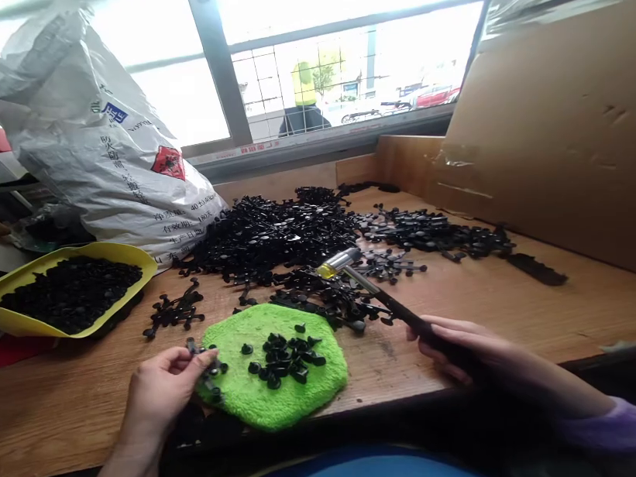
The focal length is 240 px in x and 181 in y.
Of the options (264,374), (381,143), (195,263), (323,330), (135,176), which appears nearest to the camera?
(264,374)

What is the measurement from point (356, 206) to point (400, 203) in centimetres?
11.5

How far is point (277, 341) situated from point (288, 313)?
62 mm

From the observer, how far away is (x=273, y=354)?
0.29 meters

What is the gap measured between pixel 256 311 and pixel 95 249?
0.43 meters

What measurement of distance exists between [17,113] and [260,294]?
0.66 meters

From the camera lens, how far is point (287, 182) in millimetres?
883

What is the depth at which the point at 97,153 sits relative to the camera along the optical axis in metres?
0.39

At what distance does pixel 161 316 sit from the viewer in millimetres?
367

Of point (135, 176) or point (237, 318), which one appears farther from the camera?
point (135, 176)

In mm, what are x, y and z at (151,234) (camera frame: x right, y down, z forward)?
(-364, -15, 466)

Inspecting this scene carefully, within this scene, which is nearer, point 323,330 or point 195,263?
point 323,330

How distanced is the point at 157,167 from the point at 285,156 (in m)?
0.45

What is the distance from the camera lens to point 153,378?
0.691 ft

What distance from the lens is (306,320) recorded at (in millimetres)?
345

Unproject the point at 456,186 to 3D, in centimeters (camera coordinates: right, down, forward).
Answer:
(31.2, -16.1, 69.8)

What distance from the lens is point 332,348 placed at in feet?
0.99

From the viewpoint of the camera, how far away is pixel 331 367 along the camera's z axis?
0.28 metres

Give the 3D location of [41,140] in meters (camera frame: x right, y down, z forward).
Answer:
(-0.549, -0.270, 0.382)

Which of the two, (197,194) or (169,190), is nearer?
(169,190)

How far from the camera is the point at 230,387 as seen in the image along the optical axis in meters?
0.25

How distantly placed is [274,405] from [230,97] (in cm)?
90.7

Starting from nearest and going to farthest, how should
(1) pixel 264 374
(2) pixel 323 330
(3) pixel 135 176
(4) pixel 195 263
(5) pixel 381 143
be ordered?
(1) pixel 264 374 → (2) pixel 323 330 → (3) pixel 135 176 → (4) pixel 195 263 → (5) pixel 381 143
